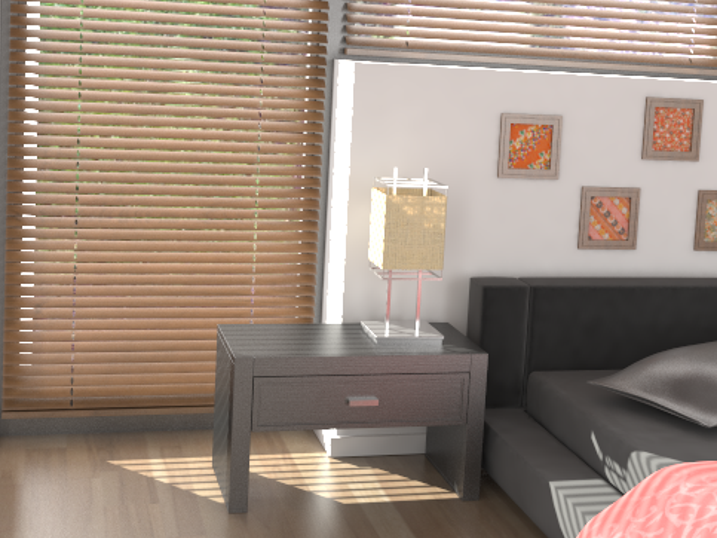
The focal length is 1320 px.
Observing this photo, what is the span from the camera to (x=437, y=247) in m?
3.73

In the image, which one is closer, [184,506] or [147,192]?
[184,506]

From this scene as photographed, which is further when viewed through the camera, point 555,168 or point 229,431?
point 555,168

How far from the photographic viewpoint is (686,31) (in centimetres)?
439

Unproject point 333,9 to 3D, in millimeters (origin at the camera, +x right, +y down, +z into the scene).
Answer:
(-80, -820, 4153)

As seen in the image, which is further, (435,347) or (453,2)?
(453,2)

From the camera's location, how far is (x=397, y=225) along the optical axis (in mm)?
3695

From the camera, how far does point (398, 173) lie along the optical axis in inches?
157

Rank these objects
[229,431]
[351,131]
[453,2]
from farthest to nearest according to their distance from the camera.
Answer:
[453,2]
[351,131]
[229,431]

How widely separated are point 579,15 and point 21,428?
86.7 inches

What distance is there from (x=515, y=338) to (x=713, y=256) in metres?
0.80

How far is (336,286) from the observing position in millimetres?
4108

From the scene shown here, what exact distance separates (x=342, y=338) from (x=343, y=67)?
0.85m

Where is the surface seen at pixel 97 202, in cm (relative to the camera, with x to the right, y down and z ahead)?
(-79, -20, 407)

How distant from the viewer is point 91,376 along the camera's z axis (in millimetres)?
4189

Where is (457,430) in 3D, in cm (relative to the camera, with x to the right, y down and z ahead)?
(29, 46, 378)

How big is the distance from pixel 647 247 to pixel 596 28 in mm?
779

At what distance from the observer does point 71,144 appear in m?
4.03

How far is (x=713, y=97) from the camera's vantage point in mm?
4157

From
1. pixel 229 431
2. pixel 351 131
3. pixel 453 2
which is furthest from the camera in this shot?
pixel 453 2

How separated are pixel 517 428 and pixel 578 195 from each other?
0.80 meters

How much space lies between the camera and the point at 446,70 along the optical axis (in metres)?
3.95

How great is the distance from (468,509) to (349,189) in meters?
1.00
